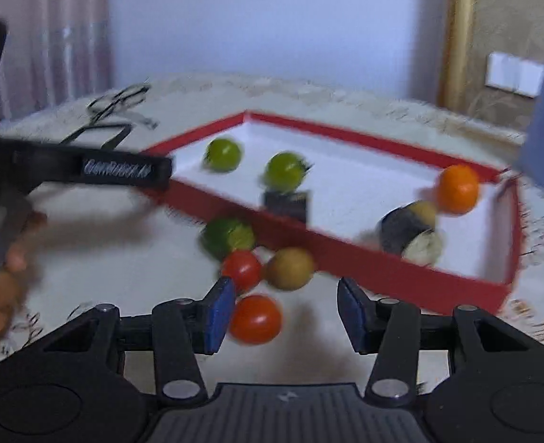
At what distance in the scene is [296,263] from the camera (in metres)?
0.205

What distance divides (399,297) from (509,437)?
164mm

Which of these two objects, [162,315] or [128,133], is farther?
[128,133]

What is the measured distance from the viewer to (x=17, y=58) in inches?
34.40

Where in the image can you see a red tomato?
(254, 320)

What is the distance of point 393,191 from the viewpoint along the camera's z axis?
32.1 centimetres

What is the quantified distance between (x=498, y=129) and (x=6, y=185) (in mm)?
714

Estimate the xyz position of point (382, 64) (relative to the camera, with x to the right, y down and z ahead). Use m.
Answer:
(0.320, -0.455, 0.926)

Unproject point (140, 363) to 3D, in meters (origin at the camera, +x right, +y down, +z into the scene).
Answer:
(-0.063, 0.068, 0.152)

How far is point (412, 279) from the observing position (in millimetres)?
186

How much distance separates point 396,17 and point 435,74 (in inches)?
7.79

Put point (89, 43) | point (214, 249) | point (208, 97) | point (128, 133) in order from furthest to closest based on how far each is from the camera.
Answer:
point (89, 43)
point (208, 97)
point (128, 133)
point (214, 249)

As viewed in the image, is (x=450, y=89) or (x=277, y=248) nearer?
(x=277, y=248)

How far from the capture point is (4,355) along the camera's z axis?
15.0 cm

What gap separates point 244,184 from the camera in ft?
1.073

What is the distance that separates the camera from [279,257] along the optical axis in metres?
0.208

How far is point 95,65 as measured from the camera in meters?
1.220

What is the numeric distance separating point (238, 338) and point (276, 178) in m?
0.163
